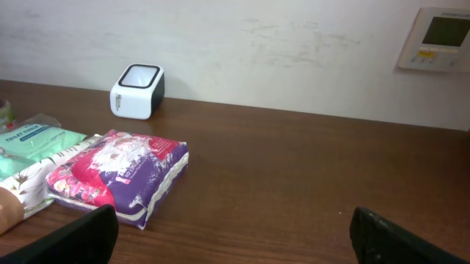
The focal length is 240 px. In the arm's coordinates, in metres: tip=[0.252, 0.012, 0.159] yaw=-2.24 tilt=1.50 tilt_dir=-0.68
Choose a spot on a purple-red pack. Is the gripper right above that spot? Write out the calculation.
Purple-red pack: at (121, 173)
Where the gripper would land: below the image
Gap right in the image ≈ -0.122 m
Gap up in the image ≈ 0.151 m
Image right, in the arm's axes = (cos(yaw), sin(yaw)) = (cos(-2.24), sin(-2.24)) = (-0.620, -0.784)
Image up, in the arm's axes = (-sin(yaw), cos(yaw)) = (0.784, -0.620)
Move = gap right × image right + gap up × image up = -0.122 × (-0.620, -0.784) + 0.151 × (0.784, -0.620) = (0.194, 0.002) m
Target = tip + move = (0.252, 0.012) + (0.194, 0.002) = (0.446, 0.014) m
Length of the move = √(0.194² + 0.002²) = 0.194 m
Lined up (within 0.02 m)? 0.194 ≥ 0.02, so no
